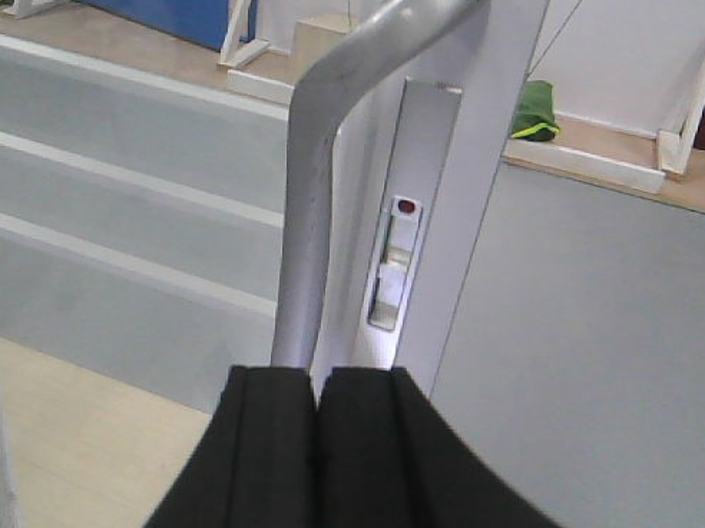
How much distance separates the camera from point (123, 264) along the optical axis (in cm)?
46.6

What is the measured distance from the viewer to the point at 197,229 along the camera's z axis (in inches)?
16.85

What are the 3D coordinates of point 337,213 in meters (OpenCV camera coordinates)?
(-0.009, -0.028, 0.389)

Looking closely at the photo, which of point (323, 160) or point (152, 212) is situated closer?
point (323, 160)

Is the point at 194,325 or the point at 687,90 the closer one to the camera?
the point at 194,325

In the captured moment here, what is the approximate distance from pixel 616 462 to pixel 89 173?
4.560 ft

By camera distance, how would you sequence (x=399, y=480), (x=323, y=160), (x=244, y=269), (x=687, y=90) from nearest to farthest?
(x=399, y=480)
(x=323, y=160)
(x=244, y=269)
(x=687, y=90)

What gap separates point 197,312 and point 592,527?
1162mm

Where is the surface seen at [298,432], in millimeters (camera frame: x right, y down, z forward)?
(-7, 23, 96)

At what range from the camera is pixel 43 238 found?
483 millimetres

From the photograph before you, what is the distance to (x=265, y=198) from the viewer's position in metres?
0.403

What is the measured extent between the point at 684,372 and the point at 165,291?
64.71 inches

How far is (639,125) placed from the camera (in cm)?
276.5

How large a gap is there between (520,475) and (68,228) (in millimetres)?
1207

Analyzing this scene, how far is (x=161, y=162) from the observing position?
41.3 centimetres

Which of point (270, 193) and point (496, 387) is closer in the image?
point (270, 193)

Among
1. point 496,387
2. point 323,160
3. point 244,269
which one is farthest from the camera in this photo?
point 496,387

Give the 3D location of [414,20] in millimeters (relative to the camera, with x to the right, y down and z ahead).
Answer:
(27, -105, 305)

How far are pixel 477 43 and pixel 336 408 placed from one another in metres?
0.257

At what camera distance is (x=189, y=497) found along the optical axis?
0.084m

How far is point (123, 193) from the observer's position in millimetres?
436

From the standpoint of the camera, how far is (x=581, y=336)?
1.838 metres

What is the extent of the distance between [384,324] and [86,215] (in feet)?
0.683
